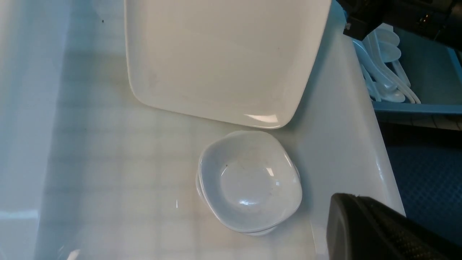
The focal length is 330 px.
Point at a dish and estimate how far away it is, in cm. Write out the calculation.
Position in the image: (249, 180)
Edge pixels: (220, 139), (277, 224)
Span in the image = √((277 − 220)² + (224 − 139)²) = 102 px
Actual span ≈ 13.3 cm
Distance from the camera = focal length × actual span ÷ span in the image = 330 × 13.3 ÷ 102 = 43.0 cm
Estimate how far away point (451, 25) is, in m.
0.284
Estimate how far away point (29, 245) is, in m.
0.362
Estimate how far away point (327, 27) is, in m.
0.422
